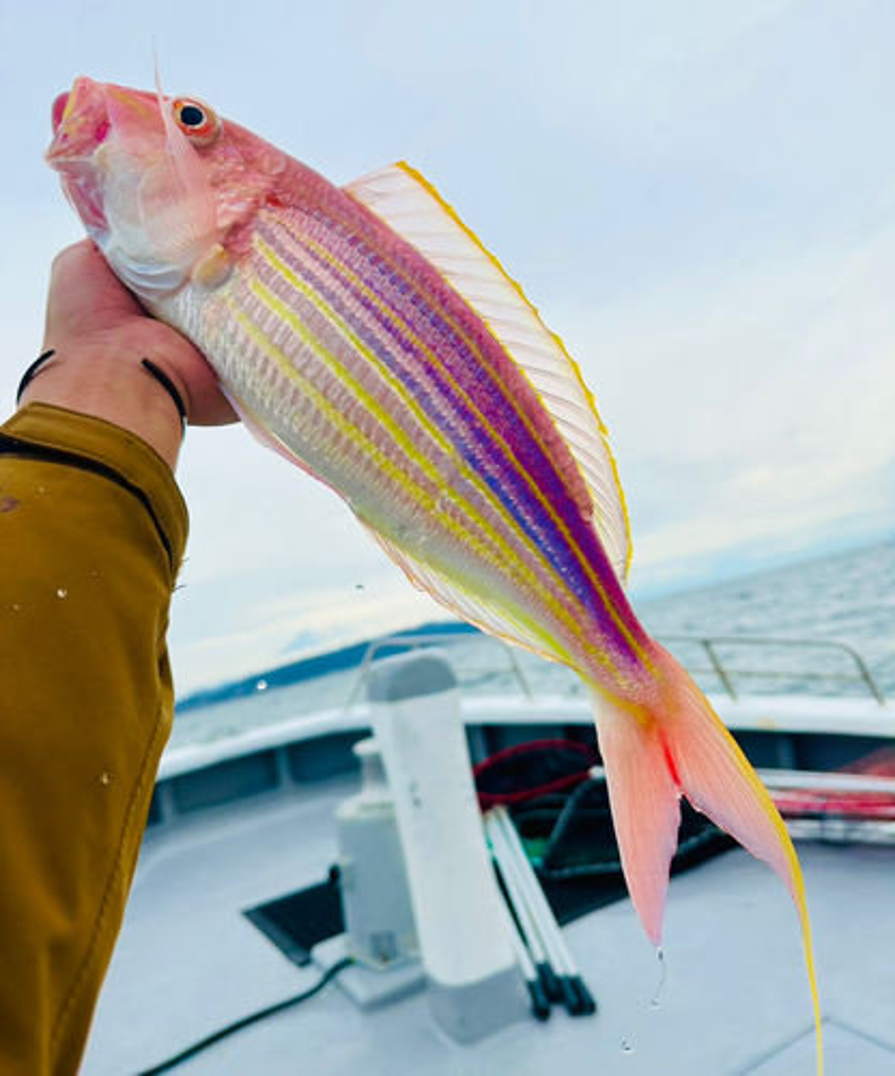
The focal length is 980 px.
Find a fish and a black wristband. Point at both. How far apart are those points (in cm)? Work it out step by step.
Fish: at (416, 422), depth: about 34.8 cm
Black wristband: at (145, 362), depth: about 39.8 cm
Offset in the image plane: about 11.5 cm
Depth offset = 39.8 - 34.8 = 5.0 cm
Straight-line distance = sqrt(offset in the image plane^2 + depth offset^2) = sqrt(11.5^2 + 5.0^2) = 12.5 cm
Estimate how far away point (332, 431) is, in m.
0.349
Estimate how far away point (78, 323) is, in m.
0.427
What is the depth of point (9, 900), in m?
0.254
